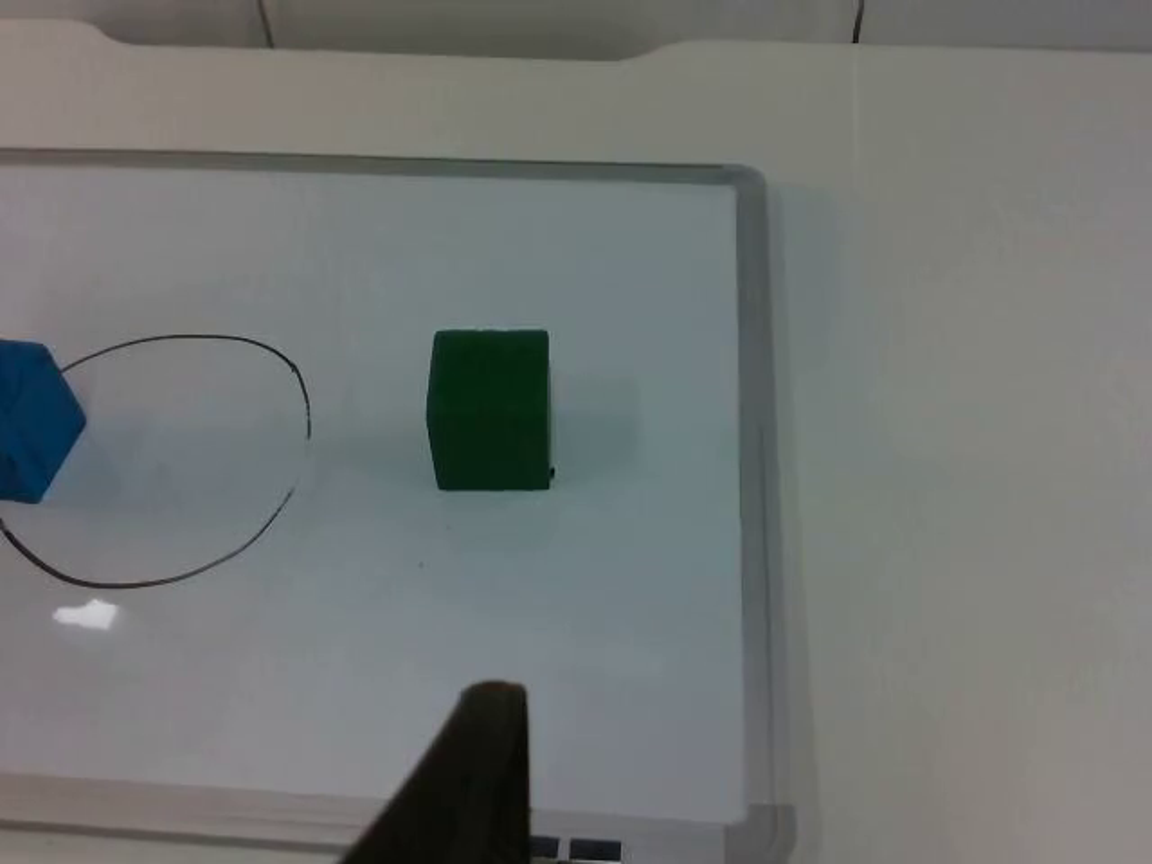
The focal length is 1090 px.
In terms of the image's left and right, which way does the blue cube at x=42, y=414 go to reach the green cube at x=490, y=400?
right
Is the green cube at x=490, y=400 broader than 3 cm? (yes/no)
yes
